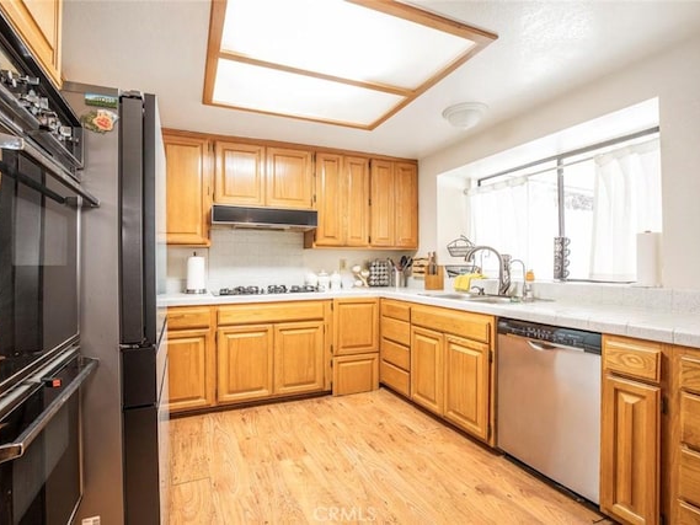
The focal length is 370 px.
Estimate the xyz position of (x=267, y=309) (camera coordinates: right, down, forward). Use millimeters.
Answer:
(-655, 370, 2900)

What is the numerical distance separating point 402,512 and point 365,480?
11.3 inches

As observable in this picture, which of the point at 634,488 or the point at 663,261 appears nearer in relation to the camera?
the point at 634,488

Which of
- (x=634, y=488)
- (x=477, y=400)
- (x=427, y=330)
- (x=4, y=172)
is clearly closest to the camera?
(x=4, y=172)

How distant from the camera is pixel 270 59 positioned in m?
1.91

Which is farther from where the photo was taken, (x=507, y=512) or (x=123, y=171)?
(x=507, y=512)

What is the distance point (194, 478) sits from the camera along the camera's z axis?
6.23ft

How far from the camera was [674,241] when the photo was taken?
1905 millimetres

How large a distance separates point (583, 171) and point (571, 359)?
161 centimetres

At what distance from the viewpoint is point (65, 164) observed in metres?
0.99

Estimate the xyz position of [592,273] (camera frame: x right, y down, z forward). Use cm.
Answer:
(165, 8, 258)

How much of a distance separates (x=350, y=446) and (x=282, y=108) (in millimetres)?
2284

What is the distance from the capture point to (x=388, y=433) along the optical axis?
2.46 m

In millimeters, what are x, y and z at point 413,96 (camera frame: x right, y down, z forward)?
(405, -1060, 2378)

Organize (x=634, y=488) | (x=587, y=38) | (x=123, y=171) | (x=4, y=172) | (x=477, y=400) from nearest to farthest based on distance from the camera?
(x=4, y=172) → (x=123, y=171) → (x=634, y=488) → (x=587, y=38) → (x=477, y=400)

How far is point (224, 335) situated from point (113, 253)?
172cm

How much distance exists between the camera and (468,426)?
2.34 metres

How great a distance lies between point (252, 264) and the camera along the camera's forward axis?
137 inches

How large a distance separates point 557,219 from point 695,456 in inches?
74.4

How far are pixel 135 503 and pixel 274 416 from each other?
1.57 metres

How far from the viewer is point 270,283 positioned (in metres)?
3.55

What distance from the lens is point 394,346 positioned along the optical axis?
3138 millimetres

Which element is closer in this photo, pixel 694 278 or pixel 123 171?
pixel 123 171
